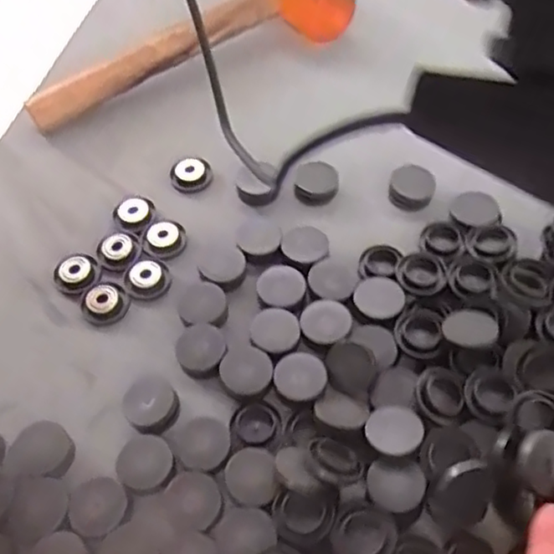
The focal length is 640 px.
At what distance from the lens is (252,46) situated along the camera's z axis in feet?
1.936

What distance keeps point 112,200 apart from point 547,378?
0.332 metres

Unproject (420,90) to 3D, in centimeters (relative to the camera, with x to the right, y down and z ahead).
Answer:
(3.7, -4.8, 16.7)

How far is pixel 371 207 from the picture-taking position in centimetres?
47.7

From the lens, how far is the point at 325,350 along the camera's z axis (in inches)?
15.88

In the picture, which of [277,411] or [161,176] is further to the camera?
[161,176]

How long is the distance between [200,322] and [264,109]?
0.896 feet

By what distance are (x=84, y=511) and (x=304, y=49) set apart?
0.422 metres

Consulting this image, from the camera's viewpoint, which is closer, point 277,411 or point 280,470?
point 280,470

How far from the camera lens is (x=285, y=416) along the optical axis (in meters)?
0.388

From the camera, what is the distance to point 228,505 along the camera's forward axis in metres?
0.360

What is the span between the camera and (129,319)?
43.6cm

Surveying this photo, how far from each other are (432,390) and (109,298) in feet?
0.731

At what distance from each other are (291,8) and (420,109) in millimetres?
465

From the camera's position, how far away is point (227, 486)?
1.173 ft

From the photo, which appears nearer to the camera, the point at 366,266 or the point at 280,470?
the point at 280,470

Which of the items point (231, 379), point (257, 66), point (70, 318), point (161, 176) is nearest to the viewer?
point (231, 379)

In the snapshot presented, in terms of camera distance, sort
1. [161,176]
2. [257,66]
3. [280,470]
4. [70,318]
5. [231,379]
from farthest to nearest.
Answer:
[257,66] > [161,176] > [70,318] > [231,379] > [280,470]

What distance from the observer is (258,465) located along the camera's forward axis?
361mm

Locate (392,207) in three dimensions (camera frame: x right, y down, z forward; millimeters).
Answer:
(85, -51, 475)

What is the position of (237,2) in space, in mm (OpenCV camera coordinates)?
(-36, -244, 584)

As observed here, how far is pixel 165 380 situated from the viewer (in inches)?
15.74

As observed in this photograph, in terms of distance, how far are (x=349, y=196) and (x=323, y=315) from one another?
0.117 meters
